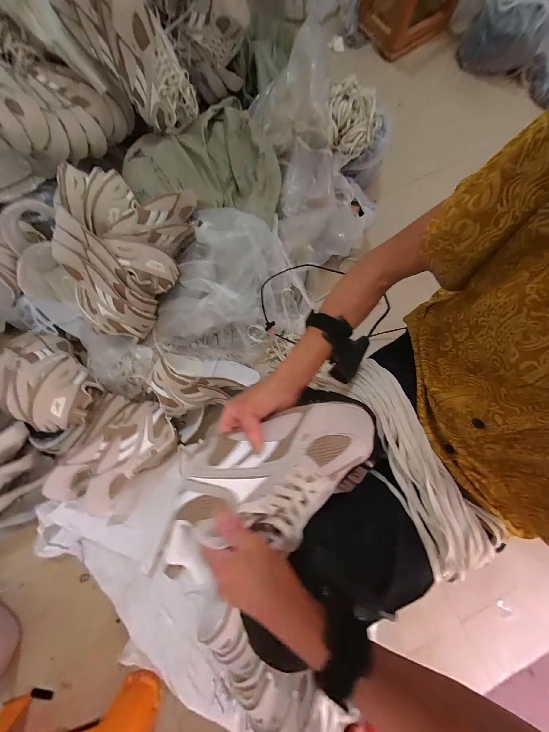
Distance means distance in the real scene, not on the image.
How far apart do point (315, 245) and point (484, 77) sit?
1.114m

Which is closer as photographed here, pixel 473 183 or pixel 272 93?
pixel 473 183

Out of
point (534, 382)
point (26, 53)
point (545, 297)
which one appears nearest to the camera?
point (545, 297)

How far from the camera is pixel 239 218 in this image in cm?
60.4

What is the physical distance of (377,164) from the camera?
0.728 m

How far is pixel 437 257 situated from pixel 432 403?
0.602 feet

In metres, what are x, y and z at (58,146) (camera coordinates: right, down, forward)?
(-0.600, -0.609, 0.668)

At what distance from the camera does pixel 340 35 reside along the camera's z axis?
0.989 m

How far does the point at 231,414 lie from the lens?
30.1cm

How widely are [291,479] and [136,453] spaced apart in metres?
0.435

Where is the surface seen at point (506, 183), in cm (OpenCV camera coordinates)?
(18.3, -14.4, 19.0)

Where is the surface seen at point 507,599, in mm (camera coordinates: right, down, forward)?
(598, 598, 616)

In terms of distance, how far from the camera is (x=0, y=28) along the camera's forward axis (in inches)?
23.14

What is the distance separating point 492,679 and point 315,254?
1.100 metres

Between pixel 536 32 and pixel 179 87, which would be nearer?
pixel 179 87

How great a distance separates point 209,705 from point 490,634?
66.4 cm

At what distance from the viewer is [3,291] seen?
0.636 m

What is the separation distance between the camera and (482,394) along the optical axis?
257mm

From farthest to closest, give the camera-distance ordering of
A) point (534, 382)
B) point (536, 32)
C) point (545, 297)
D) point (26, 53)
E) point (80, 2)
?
point (536, 32) → point (26, 53) → point (80, 2) → point (534, 382) → point (545, 297)

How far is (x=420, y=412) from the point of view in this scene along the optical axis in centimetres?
33.1

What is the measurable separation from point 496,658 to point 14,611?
1177mm

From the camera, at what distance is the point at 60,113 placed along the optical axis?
639 mm

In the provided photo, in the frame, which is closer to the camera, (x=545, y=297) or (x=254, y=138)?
(x=545, y=297)
